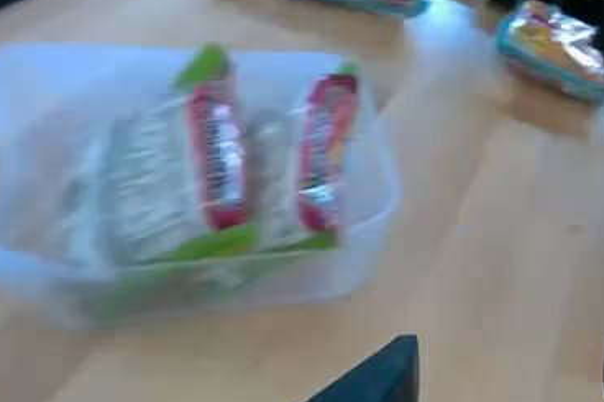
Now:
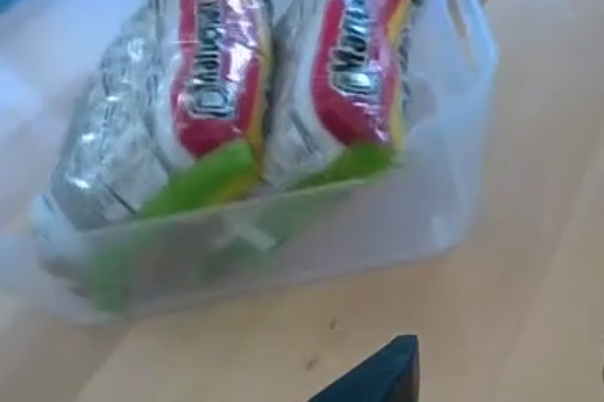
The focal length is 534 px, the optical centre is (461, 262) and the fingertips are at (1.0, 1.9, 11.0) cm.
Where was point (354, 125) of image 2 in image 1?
[324, 222]
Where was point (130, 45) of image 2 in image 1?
[142, 143]
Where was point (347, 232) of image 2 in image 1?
[283, 277]
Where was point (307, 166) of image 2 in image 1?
[284, 241]
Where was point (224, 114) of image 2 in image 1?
[238, 204]
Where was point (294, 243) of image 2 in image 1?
[253, 283]
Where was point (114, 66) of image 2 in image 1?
[131, 155]
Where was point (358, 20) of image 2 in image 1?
[320, 155]
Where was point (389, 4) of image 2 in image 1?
[331, 138]
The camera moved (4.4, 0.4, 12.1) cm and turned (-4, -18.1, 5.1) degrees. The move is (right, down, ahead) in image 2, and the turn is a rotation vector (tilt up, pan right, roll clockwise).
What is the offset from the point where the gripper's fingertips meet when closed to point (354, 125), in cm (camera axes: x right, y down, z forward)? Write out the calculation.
Same point in image 1: (324, 222)
Lens distortion: small
With the camera's turn undone = (324, 222) rotated by (4, 18.1, -5.1) degrees = (491, 190)
Shift in x = 491 - 354 = 137 px
Pixels from centre = 491 - 461 = 30 px
Depth = (focal length × move right - pixels from centre × move ahead) / shift = (534 × 4.4 - 30 × 12.1) / 137 = (2349.6 - 363) / 137 = 1986.6 / 137 = 14.5 cm
Right of the camera = (x - centre x) × depth / focal length = (354 - 461) × 14.5 / 534 = -2.9 cm
Down from the camera = (y - centre y) × depth / focal length = (125 - 262) × 14.5 / 534 = -3.7 cm
Offset = (right, down, depth) - fingertips = (-2.9, -3.7, 14.5) - (1.0, 1.9, 11.0) = (-3.9, -5.6, 3.5) cm
If I closed now, would that point be between the fingertips? no
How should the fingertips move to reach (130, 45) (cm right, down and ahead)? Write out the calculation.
Same point in image 1: (142, 143)
Lens distortion: small
With the camera's turn undone = (142, 143) rotated by (4, 18.1, -5.1) degrees = (328, 139)
Shift in x = 328 - 130 = 198 px
Pixels from centre = 328 - 461 = -133 px
Depth = (focal length × move right - pixels from centre × move ahead) / shift = (534 × 4.4 - (-133) × 12.1) / 198 = (2349.6 - (-1609.3)) / 198 = 3958.9 / 198 = 20.0 cm
Right of the camera ≈ -12.6 cm
Down from the camera ≈ -8.3 cm
Offset = (right, down, depth) - fingertips = (-12.6, -8.3, 20.0) - (1.0, 1.9, 11.0) = (-13.6, -10.2, 9.0) cm
If I closed now, would that point be between the fingertips? no
